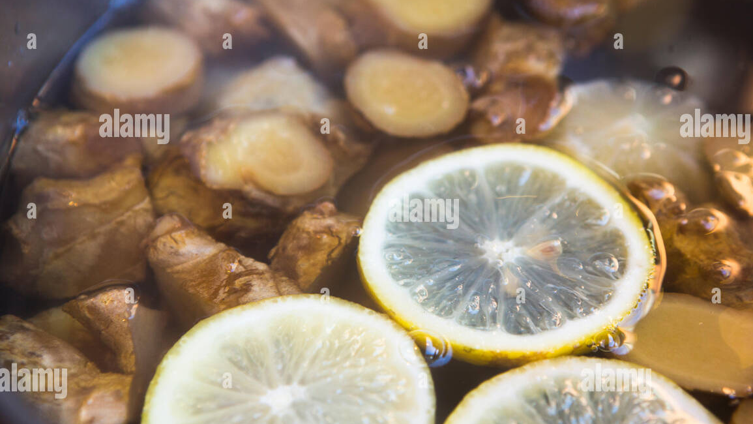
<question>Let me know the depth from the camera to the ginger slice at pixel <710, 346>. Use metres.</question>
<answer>0.148m.</answer>
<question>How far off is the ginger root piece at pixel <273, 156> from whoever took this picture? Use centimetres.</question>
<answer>17.0cm.</answer>
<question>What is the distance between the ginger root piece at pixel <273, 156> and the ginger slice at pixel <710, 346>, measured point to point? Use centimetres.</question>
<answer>9.5cm.</answer>
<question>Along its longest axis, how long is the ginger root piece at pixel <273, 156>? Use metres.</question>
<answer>0.039m.</answer>
